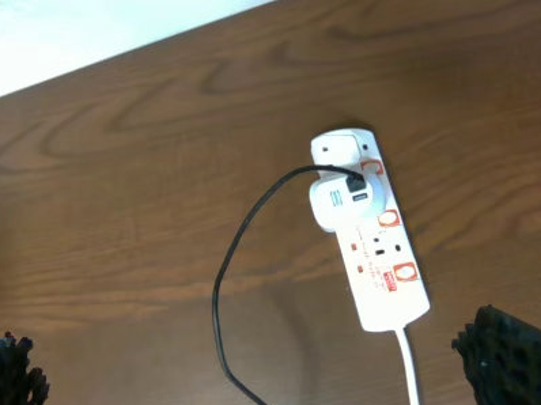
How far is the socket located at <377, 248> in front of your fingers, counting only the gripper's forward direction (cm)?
30.2

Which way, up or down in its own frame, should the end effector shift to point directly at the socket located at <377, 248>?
down

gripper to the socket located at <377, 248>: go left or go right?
right

